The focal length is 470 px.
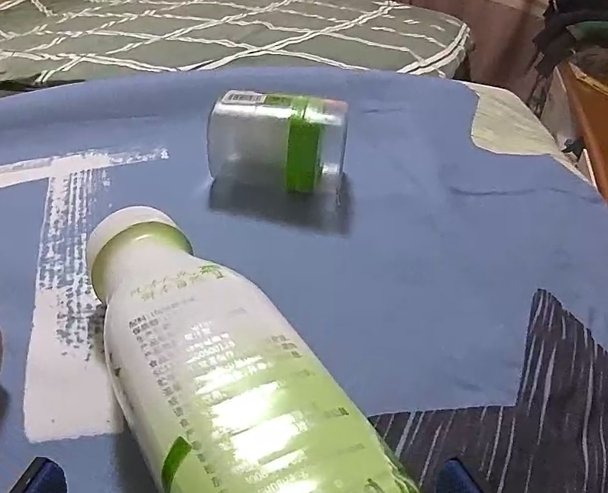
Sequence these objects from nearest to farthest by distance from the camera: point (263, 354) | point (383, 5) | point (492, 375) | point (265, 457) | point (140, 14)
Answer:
point (265, 457) < point (263, 354) < point (492, 375) < point (140, 14) < point (383, 5)

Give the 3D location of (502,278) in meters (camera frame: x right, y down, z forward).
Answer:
(0.102, 0.012, 0.225)

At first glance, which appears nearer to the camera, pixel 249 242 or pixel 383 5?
pixel 249 242

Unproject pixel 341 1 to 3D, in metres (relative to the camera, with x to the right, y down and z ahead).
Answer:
(0.193, -1.090, 1.879)

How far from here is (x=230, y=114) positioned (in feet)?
0.78

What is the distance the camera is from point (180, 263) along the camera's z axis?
0.14 m

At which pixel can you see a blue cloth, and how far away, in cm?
(441, 262), 22.6 cm

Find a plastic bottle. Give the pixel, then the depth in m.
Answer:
(242, 423), 0.090 m

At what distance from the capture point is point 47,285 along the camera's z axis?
188mm

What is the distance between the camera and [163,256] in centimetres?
14.7

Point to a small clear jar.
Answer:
[276, 140]

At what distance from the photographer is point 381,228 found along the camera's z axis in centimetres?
24.1

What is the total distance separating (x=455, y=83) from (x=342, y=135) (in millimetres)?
211

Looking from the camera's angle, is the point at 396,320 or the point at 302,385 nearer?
the point at 302,385

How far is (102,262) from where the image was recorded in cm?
15.8

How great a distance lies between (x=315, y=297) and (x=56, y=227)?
0.14 m

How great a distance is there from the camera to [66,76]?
935 mm

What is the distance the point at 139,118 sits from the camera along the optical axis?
312 millimetres

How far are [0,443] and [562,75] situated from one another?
2046 mm

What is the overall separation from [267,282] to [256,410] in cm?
11.1
